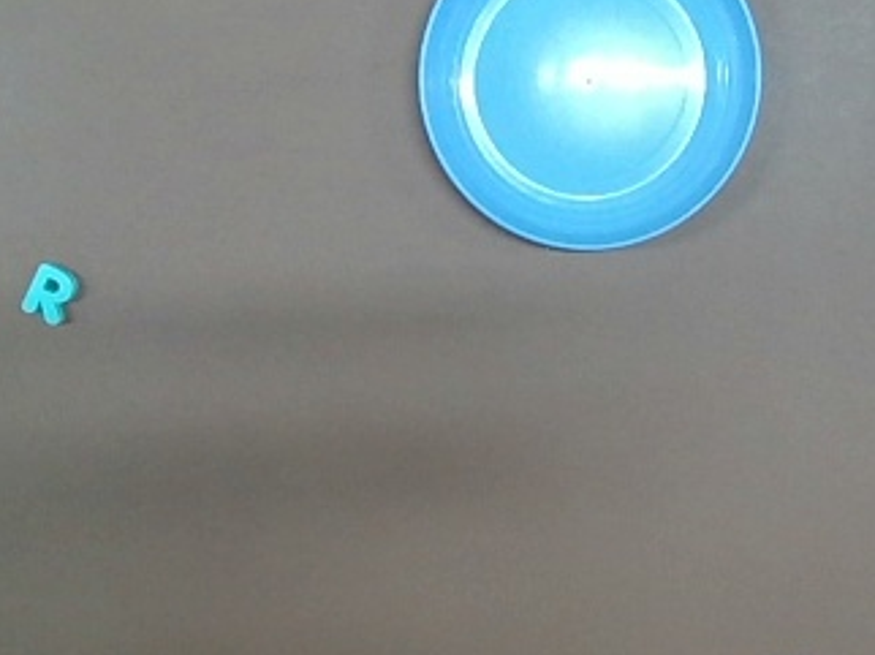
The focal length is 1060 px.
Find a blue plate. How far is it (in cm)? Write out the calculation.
Pixel: (591, 66)
Endpoints: (419, 77), (759, 77)
Span in the image = 759 - 419 = 340 px
Physical span ~ 19.6 cm
Distance from the camera = focal length * physical span / span in the image = 1060 * 19.6 / 340 = 61.1 cm
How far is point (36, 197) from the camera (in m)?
0.651
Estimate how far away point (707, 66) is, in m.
0.619
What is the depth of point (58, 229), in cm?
65.4
